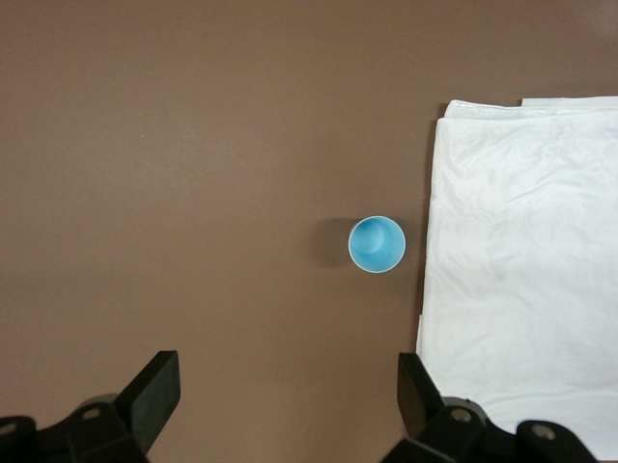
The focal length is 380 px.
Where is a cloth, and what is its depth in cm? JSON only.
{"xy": [518, 328], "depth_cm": 59.2}
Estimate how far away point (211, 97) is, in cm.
55.3
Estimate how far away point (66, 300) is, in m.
0.584
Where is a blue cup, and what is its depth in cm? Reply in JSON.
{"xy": [377, 243], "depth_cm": 56.1}
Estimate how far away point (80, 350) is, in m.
0.594
